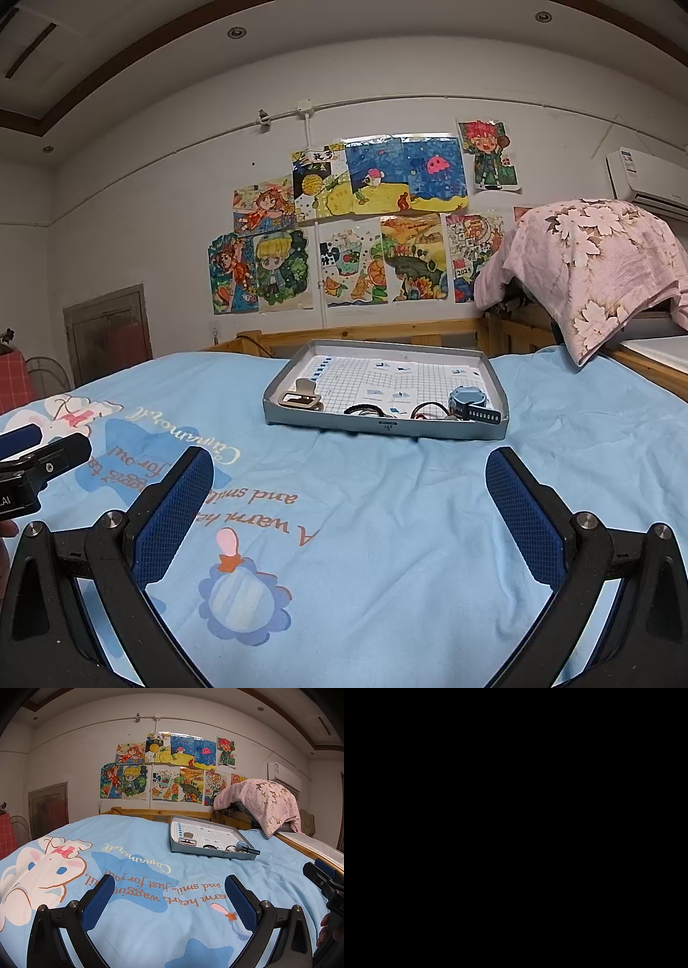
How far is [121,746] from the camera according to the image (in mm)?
1070

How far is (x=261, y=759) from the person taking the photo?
1213 mm

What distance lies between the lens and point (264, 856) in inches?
17.11

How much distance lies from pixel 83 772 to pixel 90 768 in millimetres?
100

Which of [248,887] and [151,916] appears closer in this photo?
[151,916]

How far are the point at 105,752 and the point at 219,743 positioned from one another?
1.258m

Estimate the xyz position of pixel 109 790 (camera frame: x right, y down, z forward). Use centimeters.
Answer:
(-62.9, -49.3, 120.8)

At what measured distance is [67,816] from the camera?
1230 millimetres

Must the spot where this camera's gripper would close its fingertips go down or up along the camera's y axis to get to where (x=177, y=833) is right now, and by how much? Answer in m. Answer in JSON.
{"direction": "up", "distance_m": 0.052}

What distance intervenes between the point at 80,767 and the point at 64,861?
142.7 cm

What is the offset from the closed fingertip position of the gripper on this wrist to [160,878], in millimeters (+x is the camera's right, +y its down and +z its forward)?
(-24, 60, 174)

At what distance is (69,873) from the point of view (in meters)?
0.192

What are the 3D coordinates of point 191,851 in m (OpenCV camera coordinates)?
(0.069, 0.044, 0.430)

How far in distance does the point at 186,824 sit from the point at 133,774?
0.916m

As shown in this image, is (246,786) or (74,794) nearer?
(246,786)

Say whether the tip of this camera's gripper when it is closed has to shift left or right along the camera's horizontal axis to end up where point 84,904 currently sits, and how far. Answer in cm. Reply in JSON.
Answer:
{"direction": "left", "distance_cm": 5.2}

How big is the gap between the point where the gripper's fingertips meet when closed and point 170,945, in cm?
11.5

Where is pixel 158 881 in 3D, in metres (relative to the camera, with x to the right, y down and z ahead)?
(-0.025, 0.098, 0.294)

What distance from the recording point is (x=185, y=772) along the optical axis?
122.9 centimetres

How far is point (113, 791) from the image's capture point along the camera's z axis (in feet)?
3.991

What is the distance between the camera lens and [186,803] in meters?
1.333

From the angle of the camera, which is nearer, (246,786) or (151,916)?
(151,916)

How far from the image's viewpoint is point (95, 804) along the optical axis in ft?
4.047

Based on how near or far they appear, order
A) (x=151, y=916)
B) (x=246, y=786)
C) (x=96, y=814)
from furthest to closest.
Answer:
(x=96, y=814) > (x=246, y=786) > (x=151, y=916)

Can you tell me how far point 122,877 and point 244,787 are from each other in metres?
0.911

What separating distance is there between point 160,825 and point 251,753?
5.251 feet

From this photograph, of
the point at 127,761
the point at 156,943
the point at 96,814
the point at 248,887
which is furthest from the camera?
the point at 96,814
